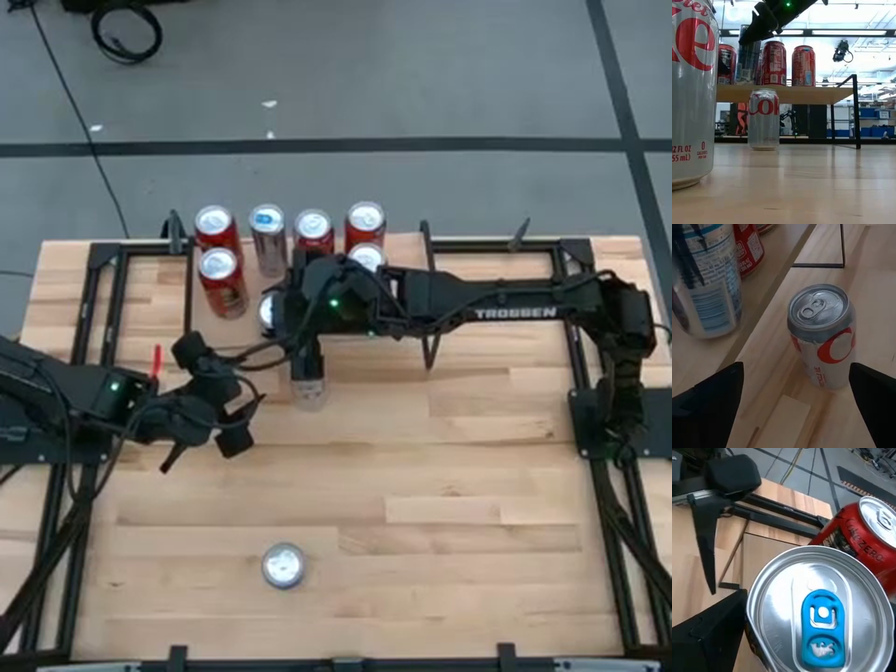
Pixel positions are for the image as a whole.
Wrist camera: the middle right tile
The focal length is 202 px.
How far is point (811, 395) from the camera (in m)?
0.259
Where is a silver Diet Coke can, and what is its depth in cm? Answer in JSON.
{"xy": [822, 336], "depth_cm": 17.0}
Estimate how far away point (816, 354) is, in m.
0.189
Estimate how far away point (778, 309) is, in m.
0.372
